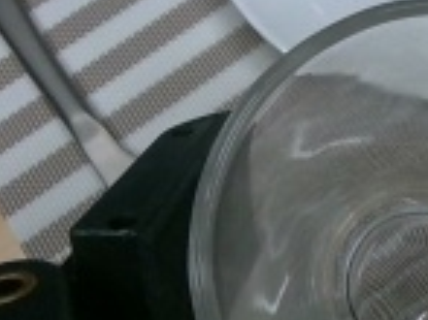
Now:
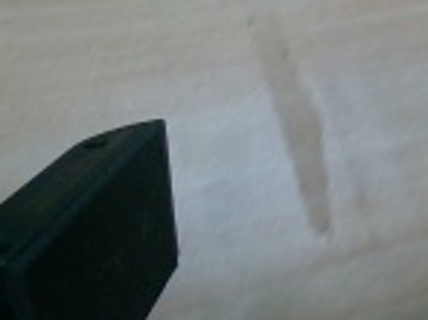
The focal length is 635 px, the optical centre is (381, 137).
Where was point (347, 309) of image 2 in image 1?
out of view
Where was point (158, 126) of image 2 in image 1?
on the gripper
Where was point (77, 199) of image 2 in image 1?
on the gripper
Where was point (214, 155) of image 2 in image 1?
out of view
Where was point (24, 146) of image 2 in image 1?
out of view
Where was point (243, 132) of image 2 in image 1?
out of view
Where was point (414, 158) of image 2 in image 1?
out of view
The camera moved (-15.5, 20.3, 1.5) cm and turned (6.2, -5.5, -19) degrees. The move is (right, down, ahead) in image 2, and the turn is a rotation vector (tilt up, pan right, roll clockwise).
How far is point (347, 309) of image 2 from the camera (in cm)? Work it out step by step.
Same point in image 1: out of view, so can't triangulate
Depth by eye: about 12.6 cm
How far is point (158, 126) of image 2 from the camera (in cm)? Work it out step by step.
Same point in image 1: it moves with the camera, so can't triangulate
Depth by eye: about 9.3 cm
